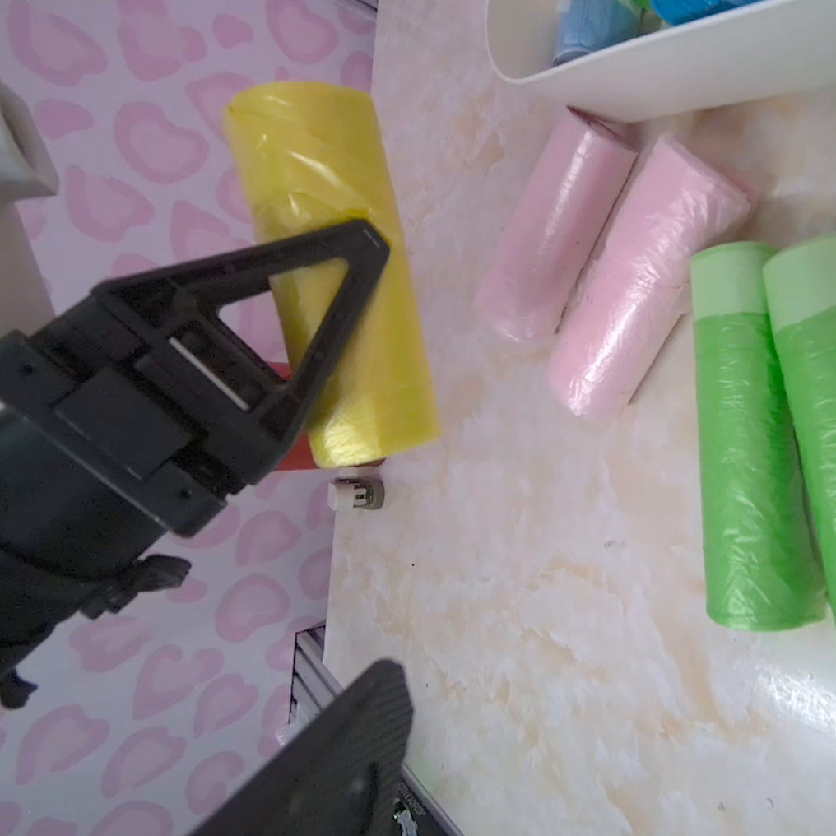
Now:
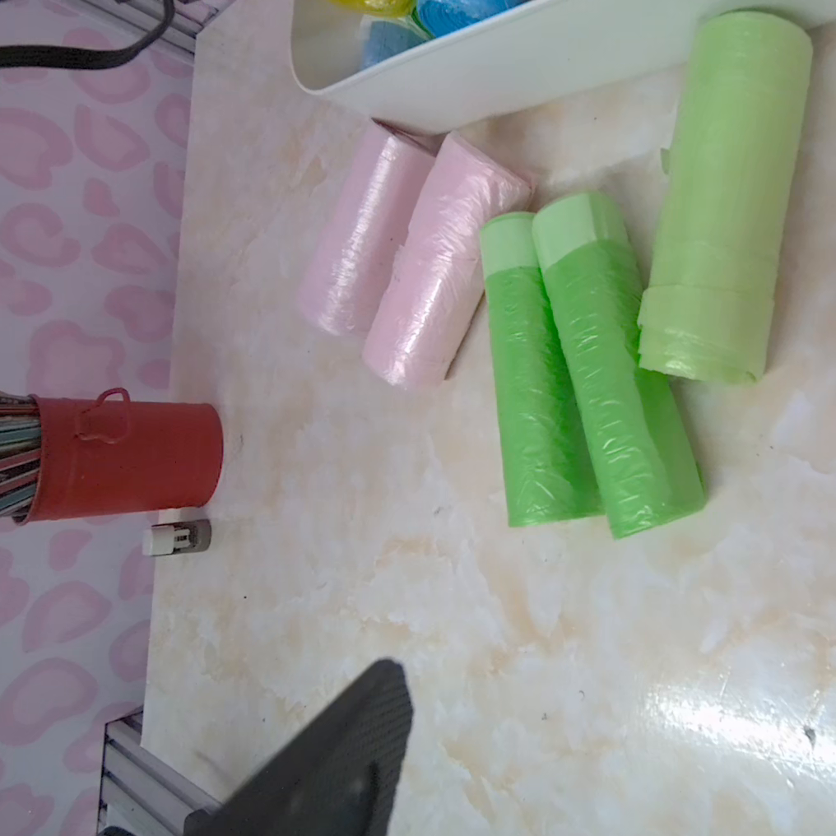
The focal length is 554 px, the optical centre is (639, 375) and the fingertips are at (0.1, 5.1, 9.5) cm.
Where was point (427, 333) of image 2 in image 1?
[617, 362]
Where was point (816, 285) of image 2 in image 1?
out of view
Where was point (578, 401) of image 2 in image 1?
[813, 495]
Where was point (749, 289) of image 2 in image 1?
out of view
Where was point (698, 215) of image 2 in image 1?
out of view
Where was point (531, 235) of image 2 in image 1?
[763, 277]
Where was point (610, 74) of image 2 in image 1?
out of view
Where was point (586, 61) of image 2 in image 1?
out of view
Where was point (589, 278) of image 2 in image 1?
out of view
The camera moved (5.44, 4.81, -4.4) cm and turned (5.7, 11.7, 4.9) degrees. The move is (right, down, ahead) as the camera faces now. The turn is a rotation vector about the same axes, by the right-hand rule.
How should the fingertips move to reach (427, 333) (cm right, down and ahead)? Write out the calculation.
Same point in image 1: (617, 362)
Lens distortion: small
Without the rotation = (617, 362) rotated by (-5.7, -11.7, -4.9) degrees = (502, 425)
Disparity in y = 425 − 333 = 92 px
Pixels from centre = 425 − 375 = 50 px
Depth = (focal length × move down − pixels from centre × move ahead) ÷ disparity = (554 × 4.81 − 50 × (-4.4)) ÷ 92 = (2664.74 − (-220)) ÷ 92 = 2884.74 ÷ 92 = 31.4 cm
Right of the camera ≈ -12.0 cm
Down from the camera ≈ -2.2 cm
From the fingertips = (right, down, depth) − fingertips = (-12.0, -2.2, 31.4) − (0.1, 5.1, 9.5) = (-12.1, -7.3, 21.9) cm
Between the fingers? no
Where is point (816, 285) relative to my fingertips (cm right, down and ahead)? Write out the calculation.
Same point in image 1: out of view, so can't triangulate
Estimated depth ≈ 23.6 cm
Right of the camera ≈ 7.5 cm
Down from the camera ≈ -3.6 cm
From the fingertips = (right, down, depth) − fingertips = (7.5, -3.6, 23.6) − (0.1, 5.1, 9.5) = (7.4, -8.7, 14.1) cm
Between the fingers? no
